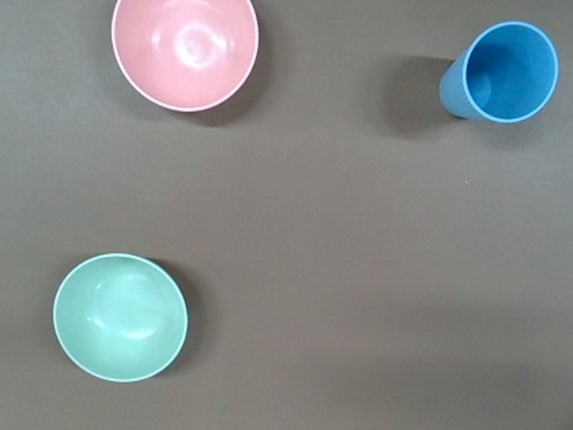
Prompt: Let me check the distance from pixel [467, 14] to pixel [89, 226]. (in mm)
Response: Around 453 millimetres.

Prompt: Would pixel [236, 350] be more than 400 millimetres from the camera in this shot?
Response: Yes.

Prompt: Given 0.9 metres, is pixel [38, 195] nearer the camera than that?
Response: Yes.

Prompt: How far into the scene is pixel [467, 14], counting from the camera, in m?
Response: Around 0.556 metres.

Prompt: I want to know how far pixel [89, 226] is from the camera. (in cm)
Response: Around 56.6 centimetres.

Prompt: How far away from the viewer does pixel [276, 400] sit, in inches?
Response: Around 23.1 inches.

